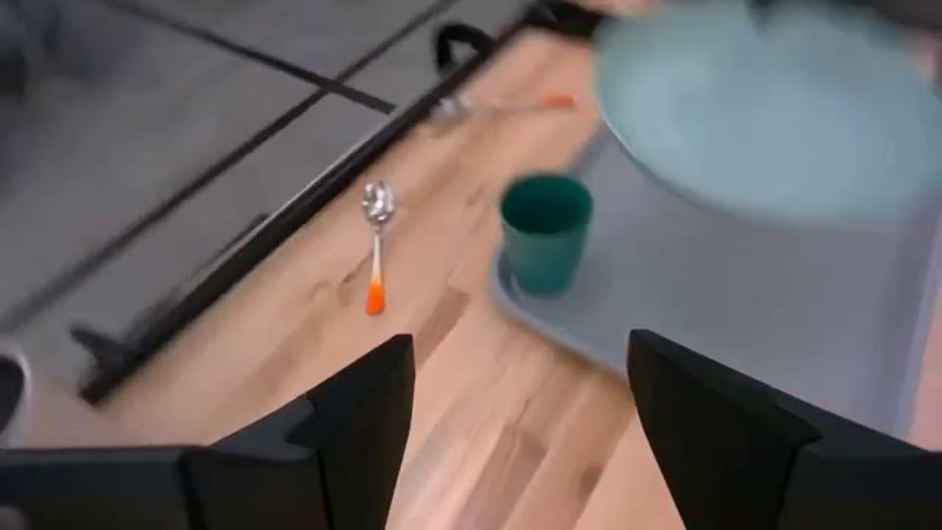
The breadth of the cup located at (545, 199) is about 6.6 cm.
